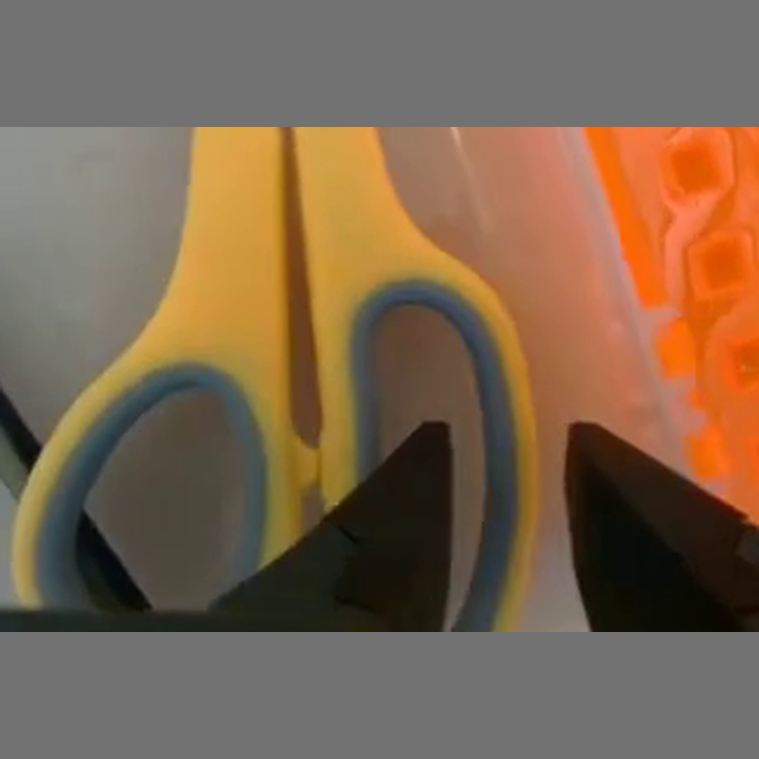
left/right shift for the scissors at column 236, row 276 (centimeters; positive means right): -3
